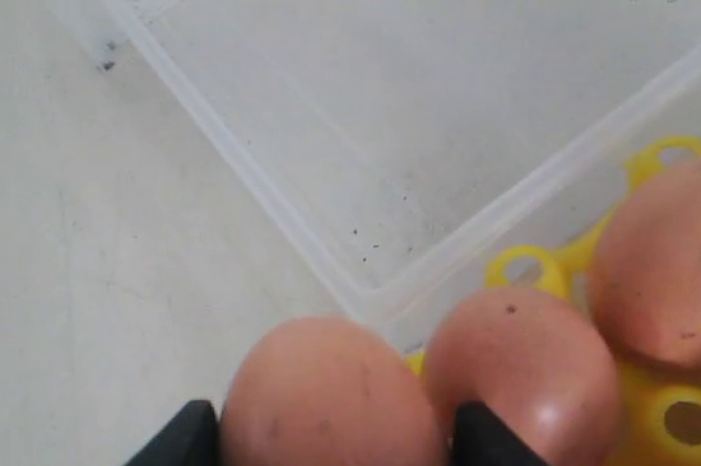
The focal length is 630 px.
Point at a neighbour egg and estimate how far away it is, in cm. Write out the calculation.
Position in the image: (521, 383)
Edges: (436, 334), (618, 412)
Apparent size = √((618 − 436)² + (412 − 334)²) = 198 px
Real size ≈ 3.8 cm
Distance = focal length × real size / apparent size = 630 × 3.8 / 198 = 12.1 cm
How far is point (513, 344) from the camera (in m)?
0.12
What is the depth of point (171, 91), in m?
0.29
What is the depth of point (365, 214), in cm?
23.0
